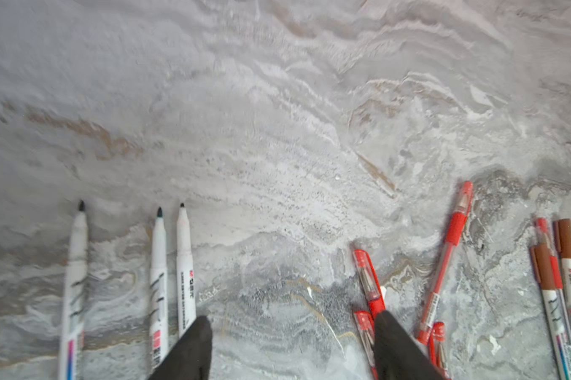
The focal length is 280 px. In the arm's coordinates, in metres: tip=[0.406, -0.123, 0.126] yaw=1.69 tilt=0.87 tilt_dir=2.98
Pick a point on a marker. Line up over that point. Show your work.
Marker: pixel (71, 344)
Going straight down, the gripper lands at: (244, 300)
Offset right in the picture ≈ -0.095 m
Offset up in the picture ≈ -0.018 m
Picture right, in the arm's axes = (cos(yaw), sin(yaw)) = (cos(1.69), sin(1.69)) = (-0.119, 0.993)
Picture up, in the arm's axes = (-sin(yaw), cos(yaw)) = (-0.993, -0.119)
Move = offset right · picture right + offset up · picture up = -0.095 · (-0.119, 0.993) + (-0.018) · (-0.993, -0.119) = (0.029, -0.092) m
New position = tip + move = (0.406, -0.123) + (0.029, -0.092) = (0.435, -0.215) m
Length of the move = √(0.029² + (-0.092)²) = 0.096 m
Lined up to begin with (within 0.02 m)? 0.096 ≥ 0.02, so no
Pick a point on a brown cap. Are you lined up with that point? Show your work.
Brown cap: pixel (563, 230)
Going straight down, the gripper lands at: (244, 300)
Offset right in the picture ≈ 0.339 m
Offset up in the picture ≈ 0.056 m
Picture right, in the arm's axes = (cos(yaw), sin(yaw)) = (cos(1.69), sin(1.69)) = (-0.119, 0.993)
Picture up, in the arm's axes = (-sin(yaw), cos(yaw)) = (-0.993, -0.119)
Move = offset right · picture right + offset up · picture up = 0.339 · (-0.119, 0.993) + 0.056 · (-0.993, -0.119) = (-0.096, 0.330) m
New position = tip + move = (0.406, -0.123) + (-0.096, 0.330) = (0.310, 0.207) m
Length of the move = √((-0.096)² + 0.330²) = 0.344 m
Lined up (within 0.02 m)? 0.344 ≥ 0.02, so no
